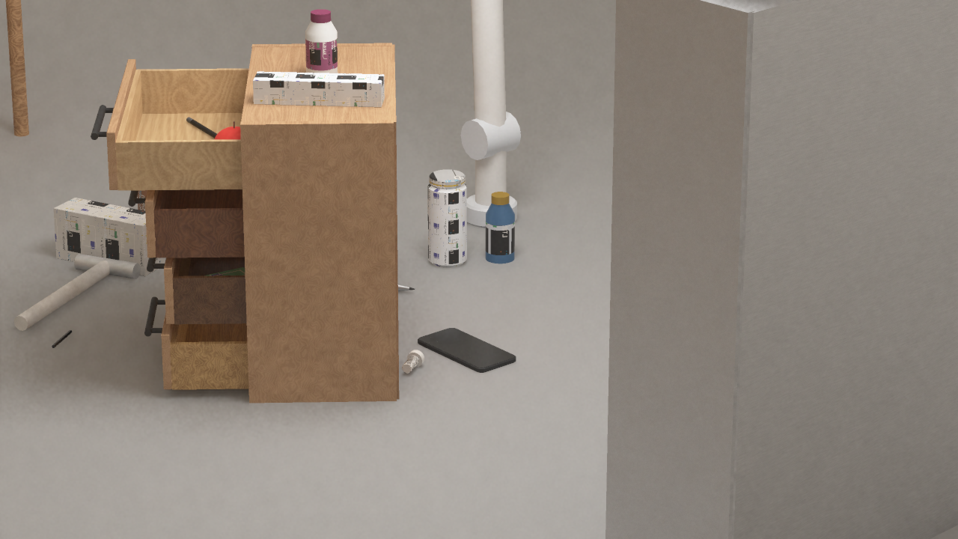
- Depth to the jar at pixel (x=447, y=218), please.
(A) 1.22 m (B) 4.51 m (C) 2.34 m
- (B) 4.51 m
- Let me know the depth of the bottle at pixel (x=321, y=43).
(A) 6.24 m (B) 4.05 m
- (B) 4.05 m
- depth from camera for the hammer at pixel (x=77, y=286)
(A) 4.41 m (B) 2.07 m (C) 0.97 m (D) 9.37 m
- (A) 4.41 m
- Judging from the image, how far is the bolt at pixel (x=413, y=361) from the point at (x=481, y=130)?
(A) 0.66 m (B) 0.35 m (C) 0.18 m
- (A) 0.66 m
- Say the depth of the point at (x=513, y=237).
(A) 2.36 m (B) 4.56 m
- (B) 4.56 m
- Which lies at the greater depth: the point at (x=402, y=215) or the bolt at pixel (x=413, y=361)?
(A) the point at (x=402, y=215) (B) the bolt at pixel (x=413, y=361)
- (A) the point at (x=402, y=215)
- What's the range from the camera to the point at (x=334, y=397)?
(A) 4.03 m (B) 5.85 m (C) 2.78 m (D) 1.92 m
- (A) 4.03 m
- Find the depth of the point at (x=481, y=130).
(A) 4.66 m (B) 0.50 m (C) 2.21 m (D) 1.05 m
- (A) 4.66 m
